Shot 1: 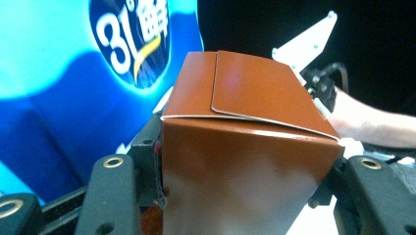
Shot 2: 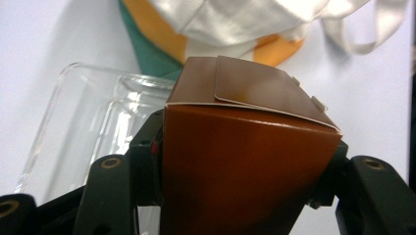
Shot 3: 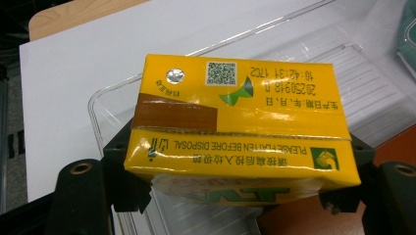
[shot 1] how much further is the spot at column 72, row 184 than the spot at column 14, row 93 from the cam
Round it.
about 2 cm
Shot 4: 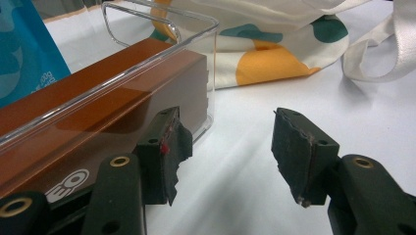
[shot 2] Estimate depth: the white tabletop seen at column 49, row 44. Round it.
about 24 cm
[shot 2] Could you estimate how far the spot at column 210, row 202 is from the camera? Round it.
about 8 cm
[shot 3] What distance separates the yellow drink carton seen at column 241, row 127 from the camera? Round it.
about 7 cm
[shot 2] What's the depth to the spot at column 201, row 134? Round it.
about 7 cm
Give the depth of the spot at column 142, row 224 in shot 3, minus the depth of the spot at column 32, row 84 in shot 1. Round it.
10 cm
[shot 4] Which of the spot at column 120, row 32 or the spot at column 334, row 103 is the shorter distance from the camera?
the spot at column 334, row 103
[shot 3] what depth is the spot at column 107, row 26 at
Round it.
about 27 cm
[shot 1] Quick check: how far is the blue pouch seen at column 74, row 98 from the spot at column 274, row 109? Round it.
about 8 cm
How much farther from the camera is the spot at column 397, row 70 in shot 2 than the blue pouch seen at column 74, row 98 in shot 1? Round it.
16 cm
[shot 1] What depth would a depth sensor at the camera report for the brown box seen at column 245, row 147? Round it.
about 7 cm
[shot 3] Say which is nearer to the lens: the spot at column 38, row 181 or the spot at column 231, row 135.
the spot at column 231, row 135
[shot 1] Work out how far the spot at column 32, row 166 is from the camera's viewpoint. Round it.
about 7 cm
